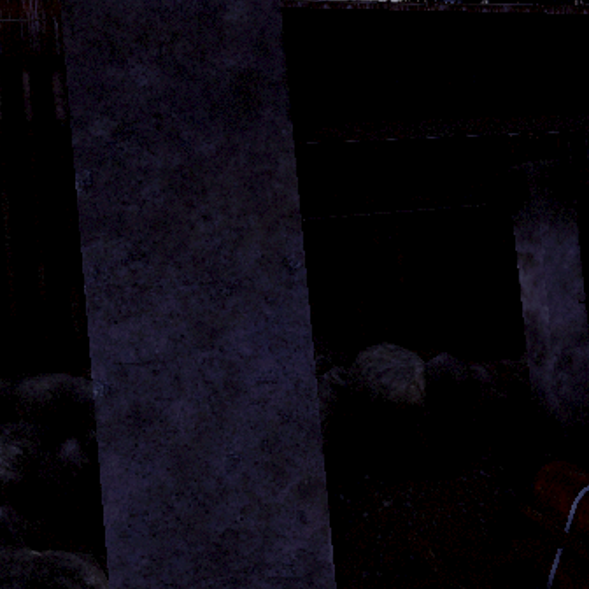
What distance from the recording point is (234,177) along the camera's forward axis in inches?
63.0

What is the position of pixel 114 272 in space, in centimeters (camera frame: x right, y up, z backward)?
(-48, 6, -155)

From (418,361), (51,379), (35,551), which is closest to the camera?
(35,551)

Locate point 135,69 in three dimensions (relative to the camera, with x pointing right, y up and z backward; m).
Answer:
(-0.44, 0.63, -1.53)

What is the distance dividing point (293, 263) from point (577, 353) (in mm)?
7152

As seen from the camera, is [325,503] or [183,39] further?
[325,503]

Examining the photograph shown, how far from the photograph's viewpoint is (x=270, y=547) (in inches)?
66.2

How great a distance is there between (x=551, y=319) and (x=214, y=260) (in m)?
6.96

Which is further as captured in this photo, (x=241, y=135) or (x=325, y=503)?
(x=325, y=503)

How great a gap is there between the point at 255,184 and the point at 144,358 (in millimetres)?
569

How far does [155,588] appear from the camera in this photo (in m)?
1.62

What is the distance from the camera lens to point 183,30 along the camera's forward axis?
155cm

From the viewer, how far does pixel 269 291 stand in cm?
164

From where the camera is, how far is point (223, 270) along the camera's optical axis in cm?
161

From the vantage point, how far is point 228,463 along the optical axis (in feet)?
5.39

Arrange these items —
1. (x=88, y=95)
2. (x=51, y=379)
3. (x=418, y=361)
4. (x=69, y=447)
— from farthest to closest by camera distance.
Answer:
(x=51, y=379) > (x=418, y=361) > (x=69, y=447) > (x=88, y=95)

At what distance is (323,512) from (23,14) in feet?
46.7

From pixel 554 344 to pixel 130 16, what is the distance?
7.34 meters

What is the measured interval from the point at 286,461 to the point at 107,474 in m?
0.48

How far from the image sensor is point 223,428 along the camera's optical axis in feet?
5.37

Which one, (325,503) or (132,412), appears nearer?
(132,412)

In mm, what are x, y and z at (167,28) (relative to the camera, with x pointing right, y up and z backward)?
(-359, 752, -1539)

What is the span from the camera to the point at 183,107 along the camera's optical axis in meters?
1.56
